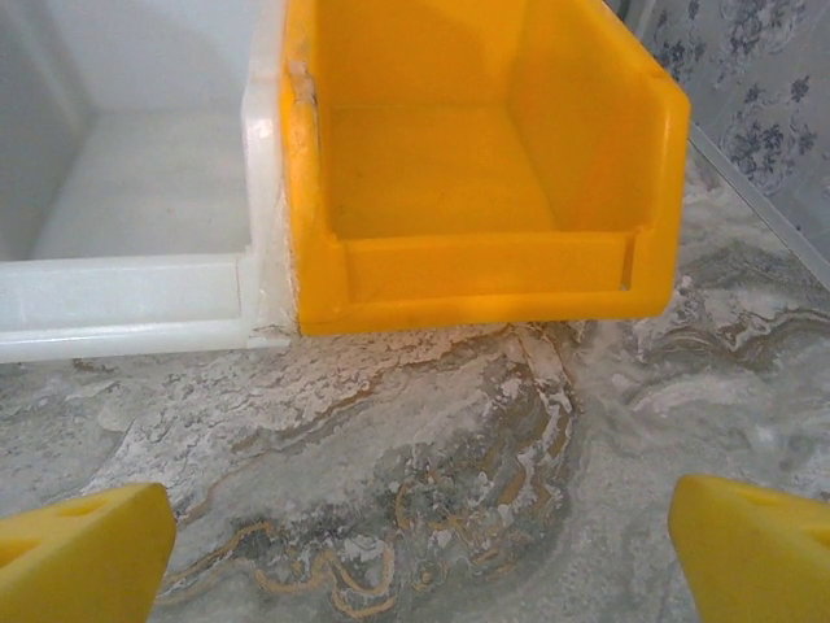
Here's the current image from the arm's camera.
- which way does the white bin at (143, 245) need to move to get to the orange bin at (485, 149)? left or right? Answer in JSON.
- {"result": "right"}
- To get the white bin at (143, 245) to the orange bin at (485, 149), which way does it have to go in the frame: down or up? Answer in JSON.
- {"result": "up"}
